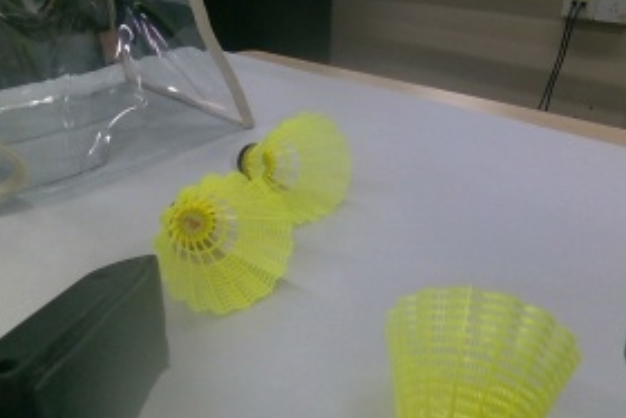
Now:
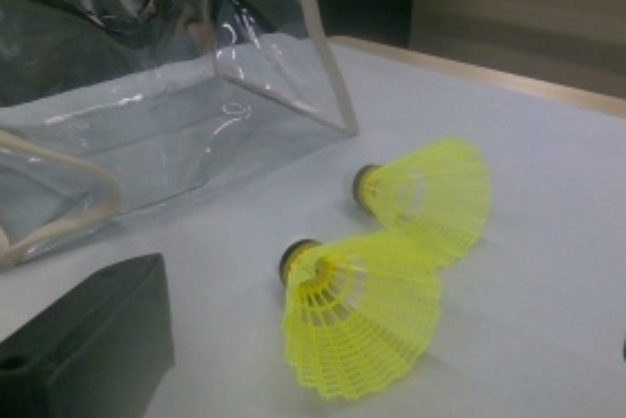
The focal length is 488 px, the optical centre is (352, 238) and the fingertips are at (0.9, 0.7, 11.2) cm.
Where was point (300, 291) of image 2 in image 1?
[181, 238]
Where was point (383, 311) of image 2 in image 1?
[248, 249]
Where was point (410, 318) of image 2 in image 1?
[268, 250]
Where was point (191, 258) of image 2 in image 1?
[90, 224]
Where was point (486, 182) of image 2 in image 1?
[346, 152]
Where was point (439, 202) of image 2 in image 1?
[310, 171]
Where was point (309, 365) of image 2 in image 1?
[184, 288]
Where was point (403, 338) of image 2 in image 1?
[265, 267]
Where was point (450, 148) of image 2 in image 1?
[312, 122]
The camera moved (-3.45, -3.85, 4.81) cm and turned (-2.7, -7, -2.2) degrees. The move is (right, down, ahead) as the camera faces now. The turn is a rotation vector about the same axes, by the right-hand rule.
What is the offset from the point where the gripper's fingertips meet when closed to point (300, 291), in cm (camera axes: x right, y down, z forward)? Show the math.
In image 1: (181, 238)
Lens distortion: small
With the camera's turn undone = (181, 238) rotated by (2.7, 7, 2.2) degrees = (246, 210)
Shift in y = 210 − 291 = -81 px
Pixels from centre = 210 − 238 = -28 px
Depth = (focal length × move down − pixels from centre × move ahead) ÷ shift = (488 × (-3.85) − (-28) × 4.81) ÷ (-81) = (-1878.8 − (-134.68)) ÷ (-81) = -1744.12 ÷ (-81) = 21.5 cm
Right of the camera = (x − centre x) × depth ÷ focal length = (300 − 352) × 21.5 ÷ 488 = -2.3 cm
Down from the camera = (y − centre y) × depth ÷ focal length = (291 − 238) × 21.5 ÷ 488 = 2.3 cm
From the fingertips = (right, down, depth) − fingertips = (-2.3, 2.3, 21.5) − (0.9, 0.7, 11.2) = (-3.2, 1.6, 10.3) cm
Would closing now pinch that exact spot? no
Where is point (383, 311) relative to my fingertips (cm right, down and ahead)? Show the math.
In image 1: (248, 249)
Lens distortion: small
With the camera's turn undone = (248, 249) rotated by (2.7, 7, 2.2) degrees = (309, 223)
Shift in y = 223 − 311 = -88 px
Pixels from centre = 223 − 238 = -15 px
Depth = (focal length × move down − pixels from centre × move ahead) ÷ shift = (488 × (-3.85) − (-15) × 4.81) ÷ (-88) = (-1878.8 − (-72.15)) ÷ (-88) = -1806.65 ÷ (-88) = 20.5 cm
Right of the camera = (x − centre x) × depth ÷ focal length = (383 − 352) × 20.5 ÷ 488 = 1.3 cm
Down from the camera = (y − centre y) × depth ÷ focal length = (311 − 238) × 20.5 ÷ 488 = 3.1 cm
From the fingertips = (right, down, depth) − fingertips = (1.3, 3.1, 20.5) − (0.9, 0.7, 11.2) = (0.4, 2.4, 9.3) cm
Would closing now pinch that exact spot? no
